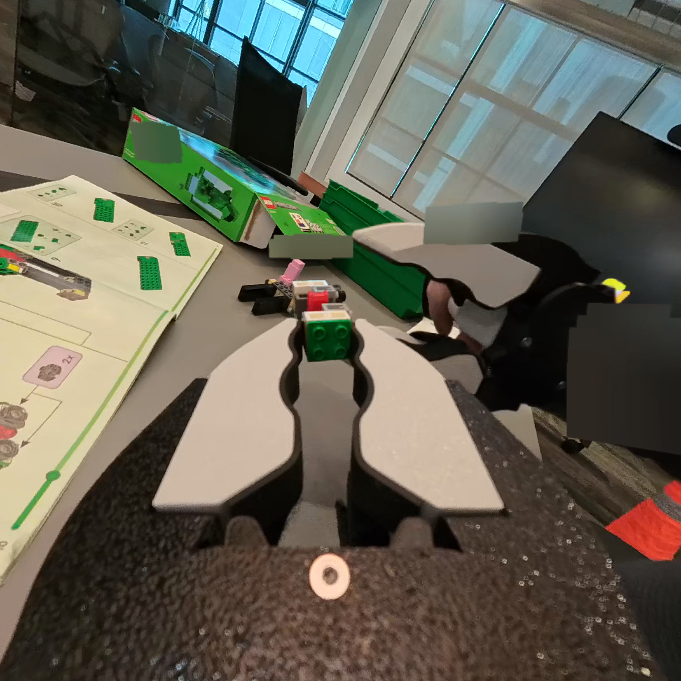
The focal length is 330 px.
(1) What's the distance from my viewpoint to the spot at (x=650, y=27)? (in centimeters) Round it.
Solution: ~269 centimeters
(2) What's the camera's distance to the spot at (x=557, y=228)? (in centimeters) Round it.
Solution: ~246 centimeters
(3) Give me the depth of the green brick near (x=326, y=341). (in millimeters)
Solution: ~122 millimeters
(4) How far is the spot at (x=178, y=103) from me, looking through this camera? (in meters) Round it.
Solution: ~3.10 meters
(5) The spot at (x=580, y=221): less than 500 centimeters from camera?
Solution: yes
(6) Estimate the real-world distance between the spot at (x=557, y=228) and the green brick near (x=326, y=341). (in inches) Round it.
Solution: ~114 inches
